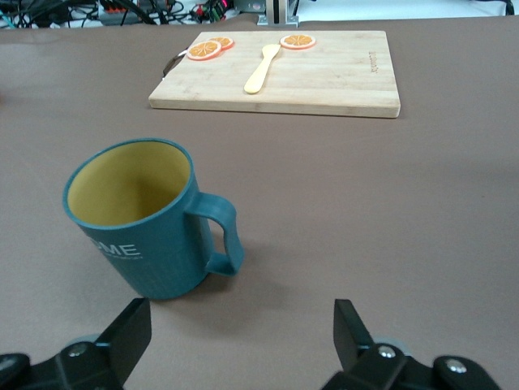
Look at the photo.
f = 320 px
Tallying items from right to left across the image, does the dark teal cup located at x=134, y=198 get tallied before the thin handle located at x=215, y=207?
no
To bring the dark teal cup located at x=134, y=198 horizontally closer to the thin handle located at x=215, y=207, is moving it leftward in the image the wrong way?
yes
